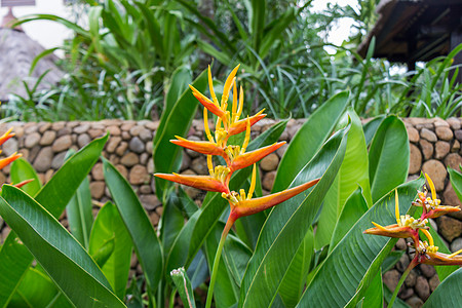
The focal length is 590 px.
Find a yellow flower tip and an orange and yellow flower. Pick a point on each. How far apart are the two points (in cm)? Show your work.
Yellow flower tip: pixel (396, 207), depth ≈ 61.1 cm
Orange and yellow flower: pixel (230, 152), depth ≈ 61.4 cm
Offset across the image ≈ 18.0 cm
Depth offset = 61.4 - 61.1 = 0.3 cm
Straight-line distance = sqrt(offset across the image^2 + depth offset^2) = sqrt(18.0^2 + 0.3^2) = 18.0 cm
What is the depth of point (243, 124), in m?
0.618
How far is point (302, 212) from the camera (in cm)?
66.3
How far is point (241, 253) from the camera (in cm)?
91.6
